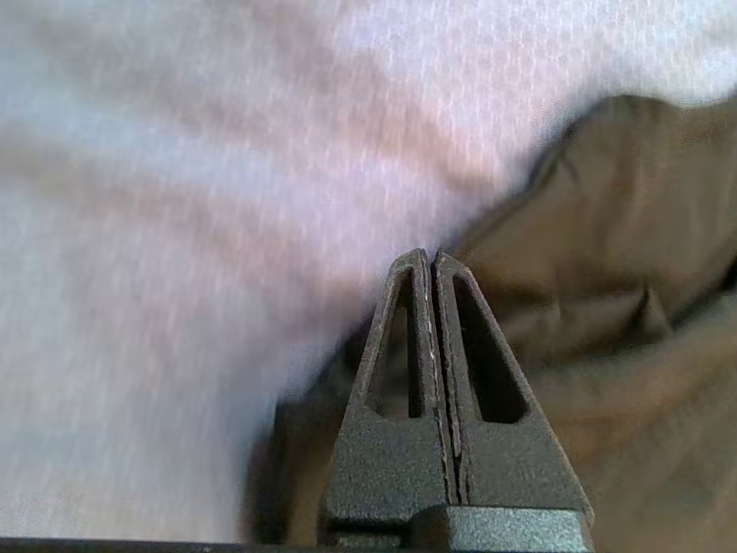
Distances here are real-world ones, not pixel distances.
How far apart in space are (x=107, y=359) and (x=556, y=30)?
0.206 metres

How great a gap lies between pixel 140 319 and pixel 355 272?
70 mm

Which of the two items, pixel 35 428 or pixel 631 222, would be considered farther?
pixel 631 222

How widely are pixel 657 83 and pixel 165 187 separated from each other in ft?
0.716

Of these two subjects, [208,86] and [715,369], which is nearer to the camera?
[208,86]

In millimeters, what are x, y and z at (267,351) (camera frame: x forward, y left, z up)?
(170, 34, -25)

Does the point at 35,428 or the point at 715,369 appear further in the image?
the point at 715,369

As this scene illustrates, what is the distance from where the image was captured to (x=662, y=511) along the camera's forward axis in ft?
0.734

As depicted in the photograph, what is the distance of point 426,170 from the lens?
187mm

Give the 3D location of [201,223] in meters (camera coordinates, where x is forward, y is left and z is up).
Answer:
(0.157, 0.052, 0.016)

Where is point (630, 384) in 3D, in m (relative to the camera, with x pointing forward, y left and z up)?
(0.206, -0.111, -0.046)

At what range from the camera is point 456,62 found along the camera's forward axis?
18.6 centimetres

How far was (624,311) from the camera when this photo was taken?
0.697 ft

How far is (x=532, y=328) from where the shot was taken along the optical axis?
0.641 feet

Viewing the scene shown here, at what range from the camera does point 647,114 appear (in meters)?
0.210

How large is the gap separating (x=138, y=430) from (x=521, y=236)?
5.80 inches

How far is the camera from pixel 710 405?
0.778ft

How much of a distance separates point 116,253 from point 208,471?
0.075 meters

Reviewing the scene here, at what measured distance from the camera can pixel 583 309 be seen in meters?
0.206

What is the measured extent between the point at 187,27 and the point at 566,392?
18.5 cm

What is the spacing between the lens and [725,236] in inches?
9.13
